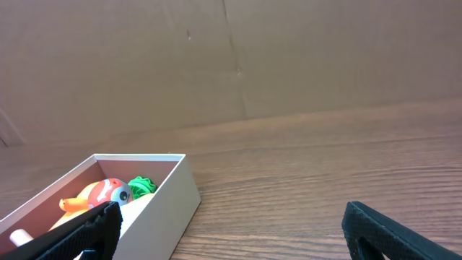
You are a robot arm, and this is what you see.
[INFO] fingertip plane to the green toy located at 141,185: 22.9 centimeters.
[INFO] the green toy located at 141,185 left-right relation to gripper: Left.
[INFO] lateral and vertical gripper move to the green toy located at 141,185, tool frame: Left by 14.0 centimeters, down by 16.5 centimeters.
